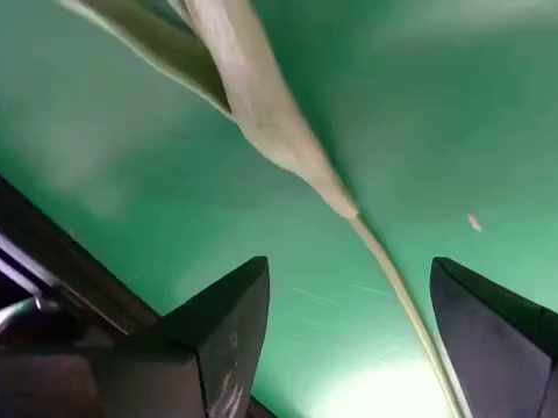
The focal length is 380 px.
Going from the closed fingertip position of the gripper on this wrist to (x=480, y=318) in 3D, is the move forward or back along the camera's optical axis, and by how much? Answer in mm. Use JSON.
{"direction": "back", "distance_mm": 33}

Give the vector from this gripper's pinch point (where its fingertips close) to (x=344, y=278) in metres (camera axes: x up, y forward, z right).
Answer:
(-0.008, 0.037, 0.004)

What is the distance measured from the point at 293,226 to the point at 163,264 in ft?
0.195

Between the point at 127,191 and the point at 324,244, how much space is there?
0.072 metres

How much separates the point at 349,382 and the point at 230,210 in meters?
0.118

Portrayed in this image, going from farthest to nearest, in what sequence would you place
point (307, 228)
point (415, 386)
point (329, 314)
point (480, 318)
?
point (415, 386), point (329, 314), point (307, 228), point (480, 318)

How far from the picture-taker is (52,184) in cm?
14.2

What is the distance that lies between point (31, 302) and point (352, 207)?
0.445ft

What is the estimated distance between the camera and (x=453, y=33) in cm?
8.7

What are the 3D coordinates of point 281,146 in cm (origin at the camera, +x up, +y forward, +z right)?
(1.7, 10.2, 0.1)

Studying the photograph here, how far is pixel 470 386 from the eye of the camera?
0.079 m

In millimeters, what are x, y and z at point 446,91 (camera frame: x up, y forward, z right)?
(31, 95, 44)

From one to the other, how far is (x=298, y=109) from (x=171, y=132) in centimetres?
4.4

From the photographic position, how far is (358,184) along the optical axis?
11.8 centimetres

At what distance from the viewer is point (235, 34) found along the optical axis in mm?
81

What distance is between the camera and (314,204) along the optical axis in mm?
126

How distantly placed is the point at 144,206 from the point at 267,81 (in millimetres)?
74

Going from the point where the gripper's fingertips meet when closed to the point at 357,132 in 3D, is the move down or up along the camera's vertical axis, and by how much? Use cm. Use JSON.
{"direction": "up", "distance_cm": 4.1}

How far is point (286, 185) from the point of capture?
0.404 ft

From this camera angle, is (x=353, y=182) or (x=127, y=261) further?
(x=127, y=261)

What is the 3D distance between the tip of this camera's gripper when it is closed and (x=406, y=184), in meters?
0.033

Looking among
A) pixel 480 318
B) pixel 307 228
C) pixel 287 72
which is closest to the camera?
pixel 480 318

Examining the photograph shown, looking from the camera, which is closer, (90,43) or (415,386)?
(90,43)

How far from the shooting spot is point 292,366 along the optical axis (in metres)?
0.190

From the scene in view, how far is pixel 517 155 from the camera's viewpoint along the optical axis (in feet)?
0.333

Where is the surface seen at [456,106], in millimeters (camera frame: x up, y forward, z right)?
(28, 97, 48)

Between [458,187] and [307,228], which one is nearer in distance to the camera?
[458,187]
